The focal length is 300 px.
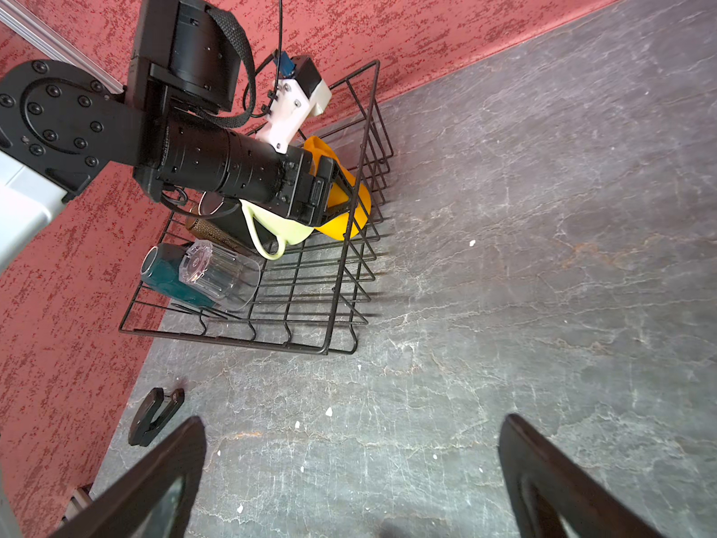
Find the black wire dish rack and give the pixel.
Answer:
(332, 298)

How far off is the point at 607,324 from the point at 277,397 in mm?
365

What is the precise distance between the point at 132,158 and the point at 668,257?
40.8cm

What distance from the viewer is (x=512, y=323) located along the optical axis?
287mm

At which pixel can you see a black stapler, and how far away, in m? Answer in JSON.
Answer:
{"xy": [153, 415], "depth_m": 0.485}

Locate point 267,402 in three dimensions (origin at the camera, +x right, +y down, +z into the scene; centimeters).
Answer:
(-12.4, 16.9, 40.8)

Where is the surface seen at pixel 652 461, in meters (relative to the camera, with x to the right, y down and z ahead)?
(0.196, 0.120, 0.210)

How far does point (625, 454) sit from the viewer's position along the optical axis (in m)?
0.218

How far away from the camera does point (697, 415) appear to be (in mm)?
208

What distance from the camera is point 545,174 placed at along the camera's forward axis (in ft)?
1.067

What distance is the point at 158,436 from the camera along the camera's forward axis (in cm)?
50.7

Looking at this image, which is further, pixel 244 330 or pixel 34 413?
pixel 34 413

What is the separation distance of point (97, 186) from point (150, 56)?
597mm

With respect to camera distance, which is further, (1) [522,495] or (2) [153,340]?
(2) [153,340]

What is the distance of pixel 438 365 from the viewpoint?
30.8 centimetres

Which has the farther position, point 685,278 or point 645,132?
point 645,132

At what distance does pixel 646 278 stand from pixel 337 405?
1.005 feet

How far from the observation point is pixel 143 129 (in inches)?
7.97

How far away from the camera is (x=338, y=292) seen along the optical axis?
25.9cm

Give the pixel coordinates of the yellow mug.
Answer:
[362,210]
